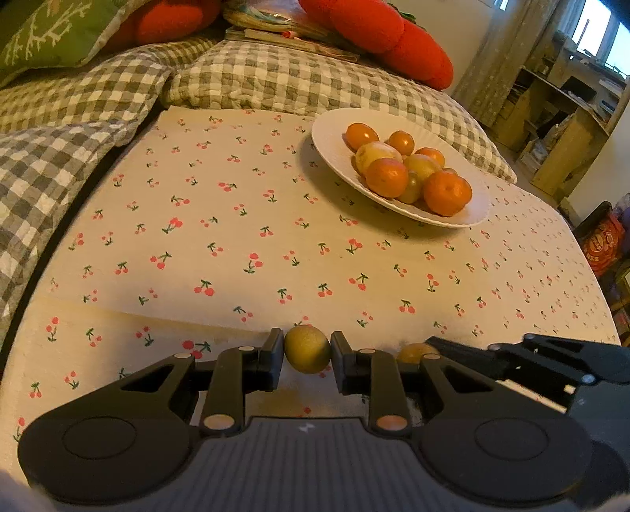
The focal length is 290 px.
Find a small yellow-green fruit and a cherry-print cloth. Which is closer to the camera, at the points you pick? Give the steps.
Small yellow-green fruit: pixel (307, 347), depth ≈ 13.6 cm
Cherry-print cloth: pixel (221, 232), depth ≈ 22.7 cm
Compare the depths: 13.6 < 22.7
Closer: small yellow-green fruit
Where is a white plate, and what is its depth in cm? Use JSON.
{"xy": [331, 125], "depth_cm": 30.0}
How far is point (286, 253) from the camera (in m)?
0.227
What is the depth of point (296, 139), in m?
0.326
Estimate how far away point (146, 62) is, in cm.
26.2
